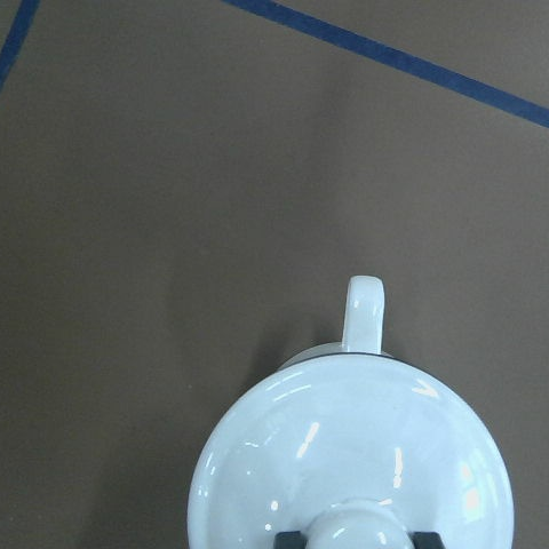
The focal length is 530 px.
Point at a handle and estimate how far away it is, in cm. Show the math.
Location: (364, 302)
Edge pixels: (345, 313), (382, 315)
Apparent span = sqrt((382 - 345)^2 + (315 - 313)^2) = 37 px
Physical span ≈ 1.5 cm
Depth = focal length * physical span / apparent span = 530 * 1.5 / 37 = 21.5 cm
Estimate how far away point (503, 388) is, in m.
0.290
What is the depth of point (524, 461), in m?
0.290
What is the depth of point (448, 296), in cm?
29.1
